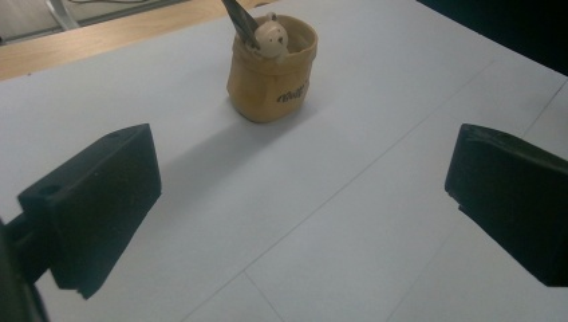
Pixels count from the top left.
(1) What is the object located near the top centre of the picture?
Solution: It is a tan, pouch-like container with a small cream bear figurine at its rim.
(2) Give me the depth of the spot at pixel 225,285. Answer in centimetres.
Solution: 20.5cm
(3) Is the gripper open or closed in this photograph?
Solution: It is open.
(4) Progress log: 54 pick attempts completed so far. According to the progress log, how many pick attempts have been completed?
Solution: 54 pick attempts.
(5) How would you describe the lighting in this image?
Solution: The lighting is rather dim, with a soft shadow visible on the white surface.
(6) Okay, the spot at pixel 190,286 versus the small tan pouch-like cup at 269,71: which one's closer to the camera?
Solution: The spot at pixel 190,286
